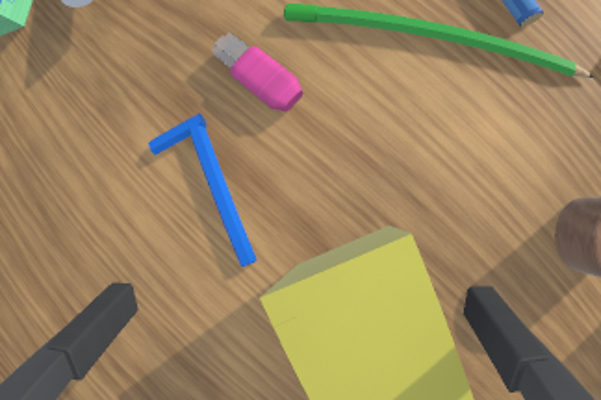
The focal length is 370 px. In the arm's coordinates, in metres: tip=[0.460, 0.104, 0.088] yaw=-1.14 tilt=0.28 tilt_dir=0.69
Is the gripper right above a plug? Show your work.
Plug: at (258, 73)
Spot straight below the gripper: (313, 274)
Error right in the picture ≈ -0.022 m
Error up in the picture ≈ 0.084 m
Picture right, in the arm's axes = (cos(yaw), sin(yaw)) = (cos(-1.14), sin(-1.14)) = (0.418, -0.909)
Picture up, in the arm's axes = (-sin(yaw), cos(yaw)) = (0.909, 0.418)
Move = error right × picture right + error up × picture up = -0.022 × (0.418, -0.909) + 0.084 × (0.909, 0.418) = (0.067, 0.055) m
Target = tip + move = (0.460, 0.104) + (0.067, 0.055) = (0.527, 0.159) m
Length of the move = √(0.067² + 0.055²) = 0.087 m
Lined up (within 0.02 m)? 0.087 ≥ 0.02, so no
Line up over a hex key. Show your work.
Hex key: at (214, 178)
Spot straight below the gripper: (313, 274)
Error right in the picture ≈ -0.041 m
Error up in the picture ≈ 0.041 m
Picture right, in the arm's axes = (cos(yaw), sin(yaw)) = (cos(-1.14), sin(-1.14)) = (0.418, -0.909)
Picture up, in the arm's axes = (-sin(yaw), cos(yaw)) = (0.909, 0.418)
Move = error right × picture right + error up × picture up = -0.041 × (0.418, -0.909) + 0.041 × (0.909, 0.418) = (0.020, 0.054) m
Target = tip + move = (0.460, 0.104) + (0.020, 0.054) = (0.480, 0.158) m
Length of the move = √(0.020² + 0.054²) = 0.058 m
Already lined up (within 0.02 m)? 0.058 ≥ 0.02, so no
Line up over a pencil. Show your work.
Pencil: at (433, 32)
Spot straight below the gripper: (313, 274)
Error right in the picture ≈ 0.051 m
Error up in the picture ≈ 0.105 m
Picture right, in the arm's axes = (cos(yaw), sin(yaw)) = (cos(-1.14), sin(-1.14)) = (0.418, -0.909)
Picture up, in the arm's axes = (-sin(yaw), cos(yaw)) = (0.909, 0.418)
Move = error right × picture right + error up × picture up = 0.051 × (0.418, -0.909) + 0.105 × (0.909, 0.418) = (0.117, -0.002) m
Target = tip + move = (0.460, 0.104) + (0.117, -0.002) = (0.577, 0.102) m
Length of the move = √(0.117² + (-0.002)²) = 0.117 m
Already lined up (within 0.02 m)? 0.117 ≥ 0.02, so no
